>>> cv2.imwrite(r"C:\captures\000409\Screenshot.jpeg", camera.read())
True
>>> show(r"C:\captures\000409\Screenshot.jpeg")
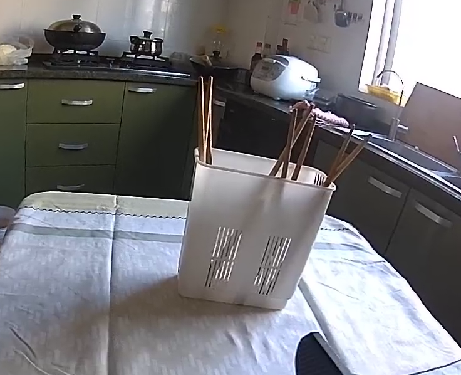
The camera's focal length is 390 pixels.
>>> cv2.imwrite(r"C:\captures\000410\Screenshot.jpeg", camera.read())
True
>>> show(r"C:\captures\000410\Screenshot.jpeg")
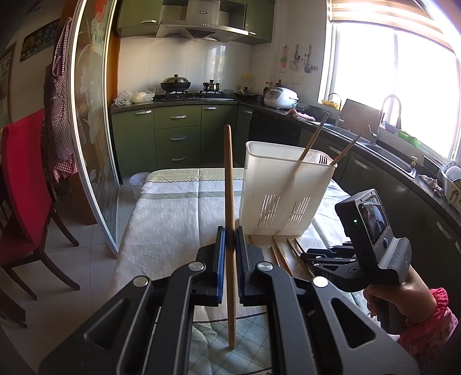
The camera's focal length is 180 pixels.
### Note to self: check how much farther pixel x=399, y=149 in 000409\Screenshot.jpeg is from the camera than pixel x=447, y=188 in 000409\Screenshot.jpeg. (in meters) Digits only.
0.48

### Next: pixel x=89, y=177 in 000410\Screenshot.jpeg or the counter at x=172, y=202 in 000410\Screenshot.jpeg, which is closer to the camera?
counter at x=172, y=202 in 000410\Screenshot.jpeg

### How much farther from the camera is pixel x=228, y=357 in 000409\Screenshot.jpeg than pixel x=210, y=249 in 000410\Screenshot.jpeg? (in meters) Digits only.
0.25

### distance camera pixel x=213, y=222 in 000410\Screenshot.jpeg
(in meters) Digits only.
0.34

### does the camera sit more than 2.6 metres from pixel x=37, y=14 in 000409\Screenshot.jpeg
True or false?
false

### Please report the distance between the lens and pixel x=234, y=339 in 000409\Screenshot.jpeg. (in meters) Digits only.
0.38

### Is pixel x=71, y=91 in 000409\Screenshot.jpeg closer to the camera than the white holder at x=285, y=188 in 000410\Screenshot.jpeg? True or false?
false

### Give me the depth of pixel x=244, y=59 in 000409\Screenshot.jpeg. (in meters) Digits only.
2.39

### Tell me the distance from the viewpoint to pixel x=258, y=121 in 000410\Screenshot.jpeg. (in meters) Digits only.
1.50

